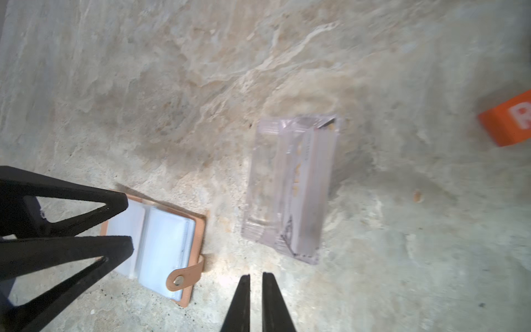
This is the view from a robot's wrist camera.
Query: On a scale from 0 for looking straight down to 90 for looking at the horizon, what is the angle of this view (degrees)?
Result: 16
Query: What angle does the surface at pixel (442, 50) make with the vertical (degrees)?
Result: 90
